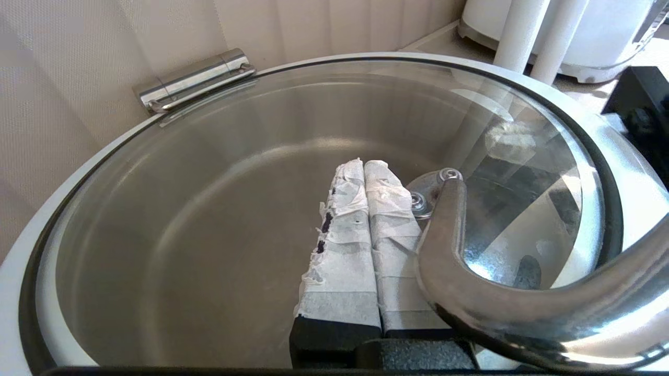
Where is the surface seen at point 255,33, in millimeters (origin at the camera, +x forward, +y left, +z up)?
(372, 87, 176)

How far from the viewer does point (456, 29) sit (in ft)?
2.003

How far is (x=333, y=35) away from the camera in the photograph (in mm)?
441

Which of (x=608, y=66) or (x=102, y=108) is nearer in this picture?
(x=102, y=108)

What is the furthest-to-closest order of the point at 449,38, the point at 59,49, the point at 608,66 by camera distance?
1. the point at 449,38
2. the point at 608,66
3. the point at 59,49

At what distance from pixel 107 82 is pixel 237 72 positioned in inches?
4.57

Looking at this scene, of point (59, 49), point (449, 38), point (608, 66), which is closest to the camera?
point (59, 49)

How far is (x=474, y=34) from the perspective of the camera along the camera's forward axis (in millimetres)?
569

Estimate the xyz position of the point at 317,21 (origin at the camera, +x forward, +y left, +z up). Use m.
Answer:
(0.415, 0.021, 0.211)

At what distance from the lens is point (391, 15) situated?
0.498 metres

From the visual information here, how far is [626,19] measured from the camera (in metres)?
0.427

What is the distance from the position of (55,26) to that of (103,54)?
0.036 m

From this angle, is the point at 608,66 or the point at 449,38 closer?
the point at 608,66

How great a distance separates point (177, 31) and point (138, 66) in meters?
0.050

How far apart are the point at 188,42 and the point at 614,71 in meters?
0.561

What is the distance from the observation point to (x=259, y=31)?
0.374 m

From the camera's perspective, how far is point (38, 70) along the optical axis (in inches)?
10.78

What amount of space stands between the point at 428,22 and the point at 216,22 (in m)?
0.374

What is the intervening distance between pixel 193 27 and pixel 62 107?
5.41 inches

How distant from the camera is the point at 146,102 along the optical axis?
0.299 metres

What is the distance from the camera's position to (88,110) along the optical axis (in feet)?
1.013

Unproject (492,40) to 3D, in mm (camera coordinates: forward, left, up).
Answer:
(544, -254, 246)
